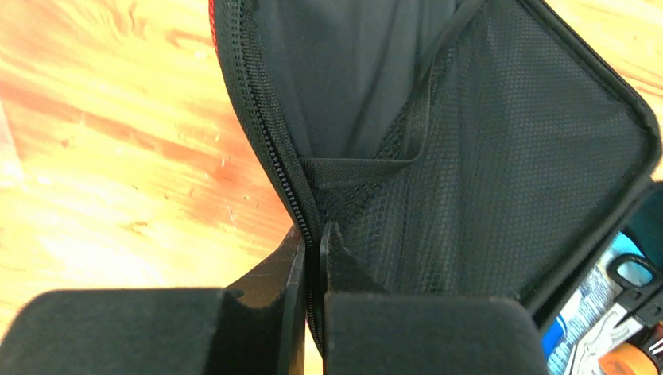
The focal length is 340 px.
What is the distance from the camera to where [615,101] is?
272mm

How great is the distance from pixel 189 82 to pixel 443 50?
0.687 feet

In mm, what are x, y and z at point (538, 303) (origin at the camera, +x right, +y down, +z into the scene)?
(130, 73, 214)

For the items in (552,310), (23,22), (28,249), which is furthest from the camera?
(23,22)

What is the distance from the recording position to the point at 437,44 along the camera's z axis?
27.3 cm

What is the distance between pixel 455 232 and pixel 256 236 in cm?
14.5

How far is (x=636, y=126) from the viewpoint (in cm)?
26.6

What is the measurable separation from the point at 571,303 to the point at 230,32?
276mm

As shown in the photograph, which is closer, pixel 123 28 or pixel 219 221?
pixel 219 221

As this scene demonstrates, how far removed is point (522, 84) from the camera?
10.56 inches

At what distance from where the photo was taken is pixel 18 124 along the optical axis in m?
0.256

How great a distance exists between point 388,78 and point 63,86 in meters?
0.254

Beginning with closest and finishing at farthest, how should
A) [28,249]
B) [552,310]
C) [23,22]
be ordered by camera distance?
[552,310] < [28,249] < [23,22]

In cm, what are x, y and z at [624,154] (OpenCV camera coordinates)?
(22.3, -2.5, 25.8)

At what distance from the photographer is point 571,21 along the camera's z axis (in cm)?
35.1

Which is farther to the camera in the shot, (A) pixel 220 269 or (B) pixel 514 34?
(B) pixel 514 34

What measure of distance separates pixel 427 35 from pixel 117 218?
278 millimetres

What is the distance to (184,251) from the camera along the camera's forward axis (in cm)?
25.2

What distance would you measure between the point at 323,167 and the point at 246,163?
0.138m

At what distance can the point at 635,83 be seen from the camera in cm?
34.5

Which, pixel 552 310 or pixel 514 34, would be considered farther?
pixel 514 34

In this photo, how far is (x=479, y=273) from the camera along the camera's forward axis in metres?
0.224

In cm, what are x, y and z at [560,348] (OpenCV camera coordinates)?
(16.5, 11.6, 24.4)
